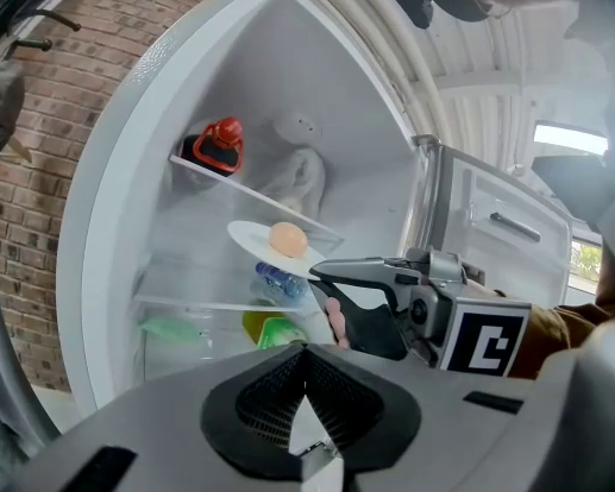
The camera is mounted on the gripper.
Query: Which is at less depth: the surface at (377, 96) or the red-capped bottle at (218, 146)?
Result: the red-capped bottle at (218, 146)
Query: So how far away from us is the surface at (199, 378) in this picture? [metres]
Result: 0.060 metres
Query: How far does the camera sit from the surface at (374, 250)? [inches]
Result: 15.8 inches
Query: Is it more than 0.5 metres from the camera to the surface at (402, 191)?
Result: no
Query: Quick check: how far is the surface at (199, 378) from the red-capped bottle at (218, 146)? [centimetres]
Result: 25.5 centimetres
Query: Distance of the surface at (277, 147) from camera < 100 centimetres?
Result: yes
